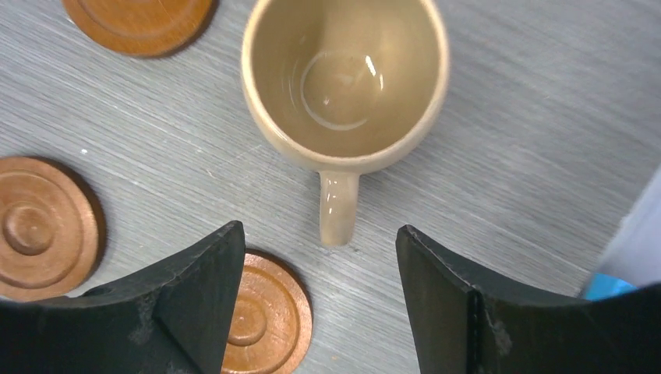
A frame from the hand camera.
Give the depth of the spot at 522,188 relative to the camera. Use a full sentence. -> The camera is separated from the spot at 522,188 by 9.4 inches.
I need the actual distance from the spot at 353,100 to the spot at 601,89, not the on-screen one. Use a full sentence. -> The 3D distance between the spot at 353,100 and the spot at 601,89 comes to 6.7 inches.
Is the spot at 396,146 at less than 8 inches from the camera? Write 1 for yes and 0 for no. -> 1
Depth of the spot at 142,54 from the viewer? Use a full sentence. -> The camera's distance to the spot at 142,54 comes out to 8.9 inches.
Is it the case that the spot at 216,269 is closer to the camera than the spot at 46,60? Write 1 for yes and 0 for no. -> 1
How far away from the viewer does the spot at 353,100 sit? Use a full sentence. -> Seen from the camera, the spot at 353,100 lies at a depth of 8.9 inches.
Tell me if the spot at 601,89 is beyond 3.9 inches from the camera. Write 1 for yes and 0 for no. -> 1
